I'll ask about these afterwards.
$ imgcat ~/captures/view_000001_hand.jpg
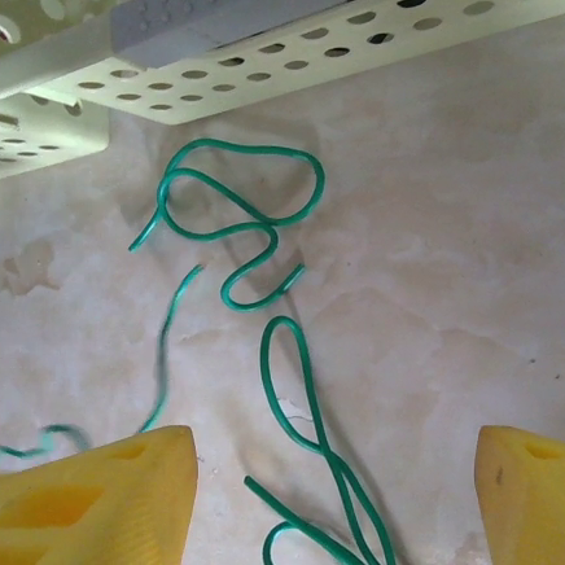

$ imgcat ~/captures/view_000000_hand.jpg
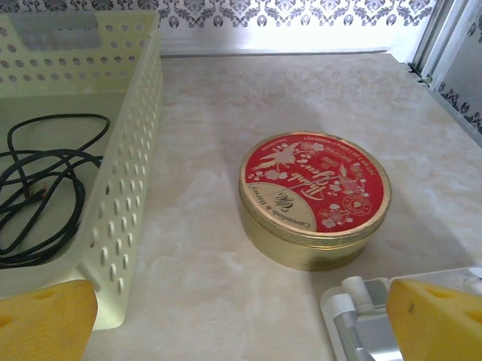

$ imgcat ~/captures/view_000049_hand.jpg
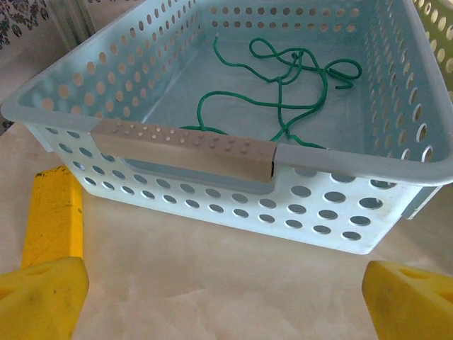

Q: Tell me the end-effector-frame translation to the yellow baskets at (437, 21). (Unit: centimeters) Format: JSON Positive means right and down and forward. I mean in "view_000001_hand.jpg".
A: {"right_cm": 3.0, "down_cm": -7.1, "forward_cm": 9.3}
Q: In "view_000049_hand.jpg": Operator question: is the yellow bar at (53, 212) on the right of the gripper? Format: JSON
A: {"answer": false}
